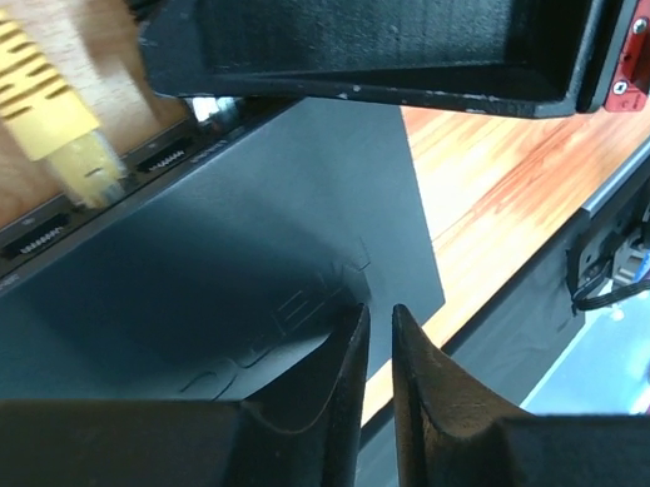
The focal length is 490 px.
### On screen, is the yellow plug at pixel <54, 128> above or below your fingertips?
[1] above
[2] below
[1] above

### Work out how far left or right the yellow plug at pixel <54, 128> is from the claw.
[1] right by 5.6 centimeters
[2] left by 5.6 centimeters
[2] left by 5.6 centimeters

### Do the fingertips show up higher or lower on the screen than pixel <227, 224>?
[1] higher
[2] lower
[2] lower

